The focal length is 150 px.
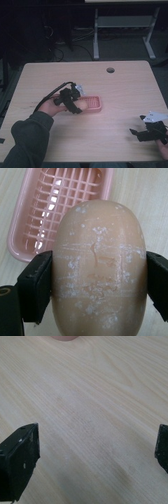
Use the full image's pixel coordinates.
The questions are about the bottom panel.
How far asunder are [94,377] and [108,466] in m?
0.103

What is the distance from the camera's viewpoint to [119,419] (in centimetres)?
15.6

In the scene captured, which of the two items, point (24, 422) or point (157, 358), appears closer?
point (24, 422)

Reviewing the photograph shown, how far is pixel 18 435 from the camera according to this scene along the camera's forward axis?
0.076m

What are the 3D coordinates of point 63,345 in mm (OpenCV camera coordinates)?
(-28, -101, 204)

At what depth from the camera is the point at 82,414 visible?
15.4cm

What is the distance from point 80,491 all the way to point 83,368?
13.7 cm

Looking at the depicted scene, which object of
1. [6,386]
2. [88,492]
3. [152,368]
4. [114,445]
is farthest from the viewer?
[152,368]

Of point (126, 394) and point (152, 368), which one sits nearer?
point (126, 394)

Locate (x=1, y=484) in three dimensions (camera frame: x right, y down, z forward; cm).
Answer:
(-3.5, 2.7, 6.3)

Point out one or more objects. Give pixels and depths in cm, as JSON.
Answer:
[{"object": "table", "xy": [92, 388], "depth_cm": 17.2}]

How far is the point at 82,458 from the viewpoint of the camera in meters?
0.133

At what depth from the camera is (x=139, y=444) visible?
0.145 metres

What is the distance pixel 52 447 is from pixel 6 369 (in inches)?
4.33

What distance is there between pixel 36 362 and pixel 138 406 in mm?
131

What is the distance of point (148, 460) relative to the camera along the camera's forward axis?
13.8cm

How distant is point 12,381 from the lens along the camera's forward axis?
0.545ft

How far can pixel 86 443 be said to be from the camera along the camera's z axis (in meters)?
0.140
